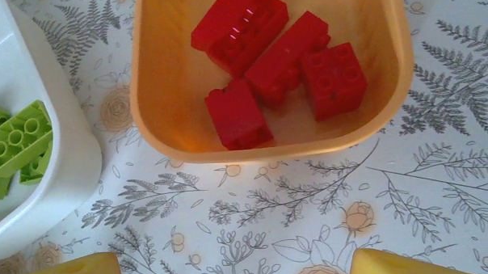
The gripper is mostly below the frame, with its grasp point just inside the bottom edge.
The gripper is lined up with the orange tub near (161,107) once it moves 4.9 centimeters left and 0.4 centimeters up.
The remaining forward travel before the fingers are even with the white tub near (48,187) is 10.4 centimeters.
With respect to the gripper tips, the lateral displacement of the white tub near (48,187) is 11.9 centimeters left.
